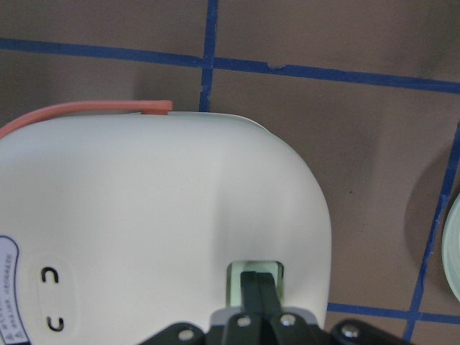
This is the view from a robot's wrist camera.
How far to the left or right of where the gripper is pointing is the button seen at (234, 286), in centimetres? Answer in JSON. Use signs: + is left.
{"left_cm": 1.0}
